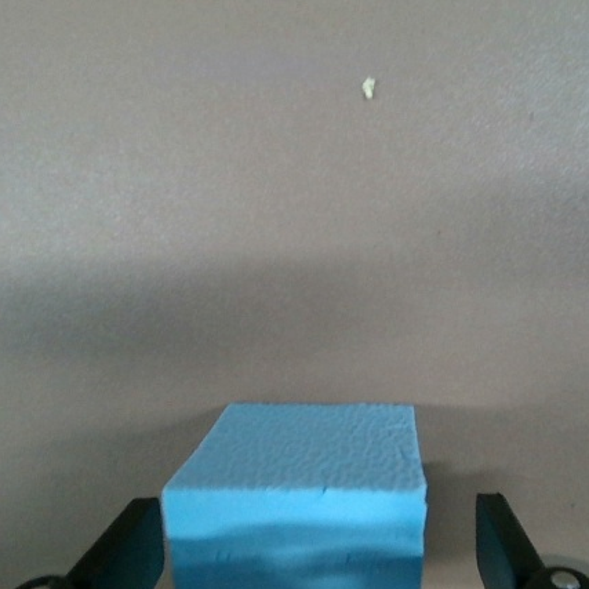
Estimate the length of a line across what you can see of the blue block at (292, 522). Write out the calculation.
Physical size ≈ 5.7 cm
Edge pixels: (164, 522), (424, 522)
Apparent size = 424 - 164 = 260 px
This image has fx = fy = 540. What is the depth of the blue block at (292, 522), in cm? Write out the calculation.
Depth = focal length * physical size / apparent size = 540 * 5.7 / 260 = 11.8 cm
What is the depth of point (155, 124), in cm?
15.6
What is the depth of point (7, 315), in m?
0.17
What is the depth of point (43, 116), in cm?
15.7
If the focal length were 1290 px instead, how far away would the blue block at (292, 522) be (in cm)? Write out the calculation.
Depth = focal length * physical size / apparent size = 1290 * 5.7 / 260 = 28.3 cm
